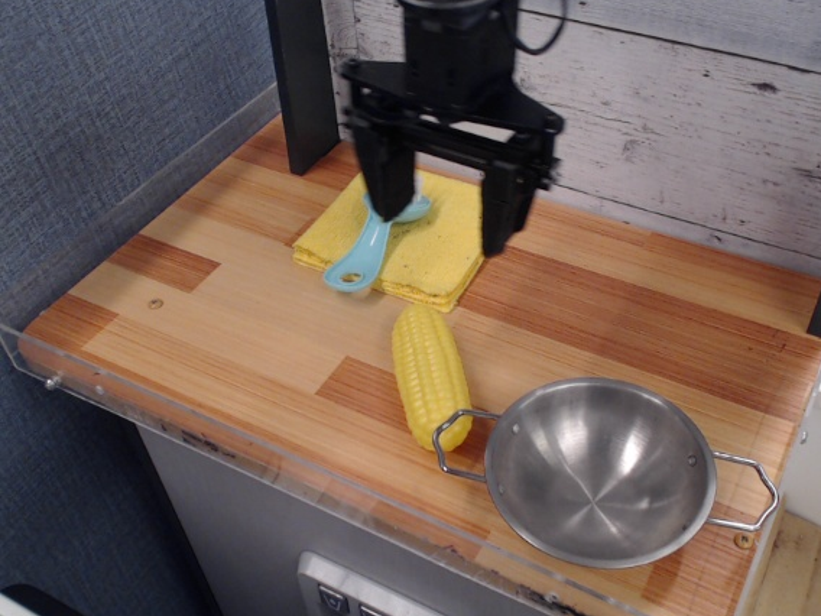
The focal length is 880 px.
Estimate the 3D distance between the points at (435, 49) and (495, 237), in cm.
8.2
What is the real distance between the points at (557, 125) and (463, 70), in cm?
4.2
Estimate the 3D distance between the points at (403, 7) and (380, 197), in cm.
9.6
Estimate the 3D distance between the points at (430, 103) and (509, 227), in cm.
6.0
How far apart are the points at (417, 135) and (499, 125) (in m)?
0.045
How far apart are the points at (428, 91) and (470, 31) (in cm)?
3.1
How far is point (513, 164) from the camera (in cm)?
34.6
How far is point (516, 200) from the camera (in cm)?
35.6
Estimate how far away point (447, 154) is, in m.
0.371
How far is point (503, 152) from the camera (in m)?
0.351
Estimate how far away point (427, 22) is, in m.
0.329
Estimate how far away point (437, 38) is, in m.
0.331
